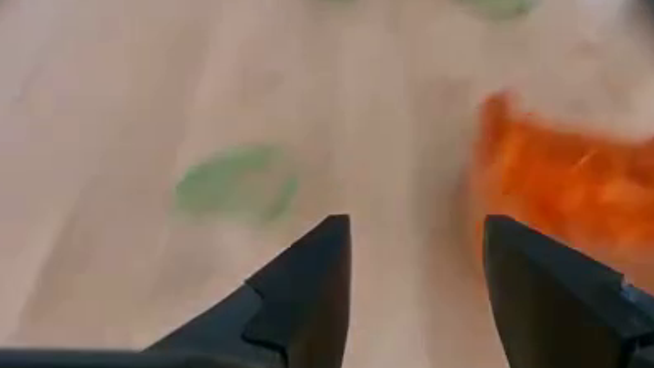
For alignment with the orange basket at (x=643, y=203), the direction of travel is right.
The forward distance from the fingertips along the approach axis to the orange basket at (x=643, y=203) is 7.7 inches.
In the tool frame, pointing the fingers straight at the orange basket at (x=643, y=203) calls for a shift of 6.0 inches to the right and 3.3 inches down.
